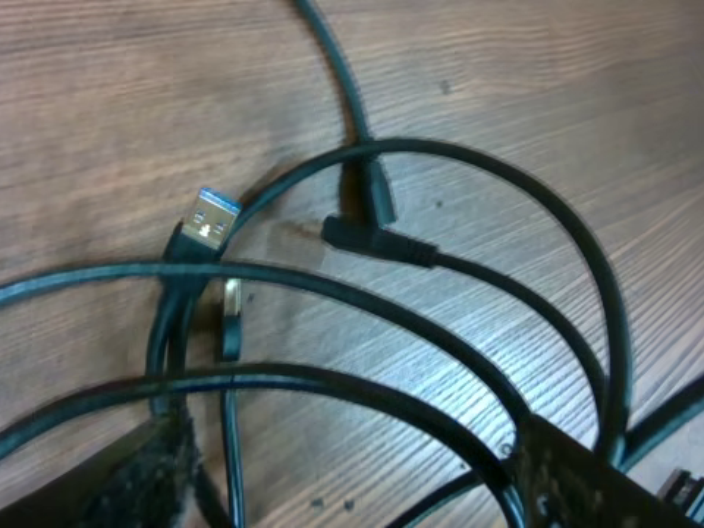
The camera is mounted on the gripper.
<question>What distance separates the surface at (69, 279) from the camera? Give it in meters. Round it.</question>
<answer>0.15 meters</answer>
<question>how far away is the surface at (647, 254) from the camera in this shot
Give it in meters. Round it.</question>
<answer>0.34 meters</answer>
<question>What's the z-distance of the surface at (558, 242) from the camera? Give it in meters. Round it.</question>
<answer>0.28 meters</answer>
<question>the depth at the surface at (104, 40)? Give it in meters. Round it.</question>
<answer>0.15 meters</answer>
<question>Of the surface at (289, 456) and the surface at (145, 204), which is a longer way from the camera?</question>
<answer>the surface at (289, 456)</answer>
<question>What's the z-distance of the surface at (693, 352) from the camera? Give it in meters. Round it.</question>
<answer>0.40 meters</answer>
<question>Estimate the real-world distance between the surface at (145, 204) and the surface at (647, 254). Give it in meters. Round it.</question>
<answer>0.34 meters</answer>
